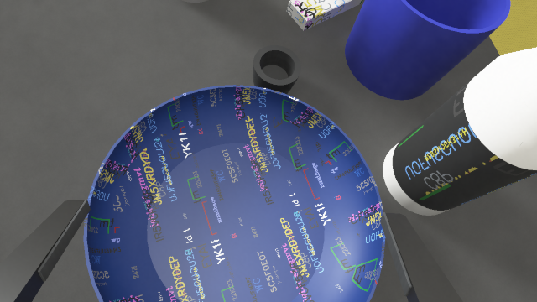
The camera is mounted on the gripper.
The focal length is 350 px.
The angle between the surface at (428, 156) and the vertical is 0 deg.
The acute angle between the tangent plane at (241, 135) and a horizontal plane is 33 deg.
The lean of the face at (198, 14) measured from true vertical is 90 deg.
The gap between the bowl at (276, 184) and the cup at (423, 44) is 2.9 inches.
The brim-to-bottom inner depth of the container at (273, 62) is 0.6 inches.
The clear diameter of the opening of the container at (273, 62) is 1.1 inches.
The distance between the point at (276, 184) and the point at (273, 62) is 4.0 inches.
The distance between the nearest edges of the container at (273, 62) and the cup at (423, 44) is 2.0 inches.
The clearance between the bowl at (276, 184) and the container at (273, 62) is 0.9 inches.
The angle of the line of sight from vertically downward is 26 deg.
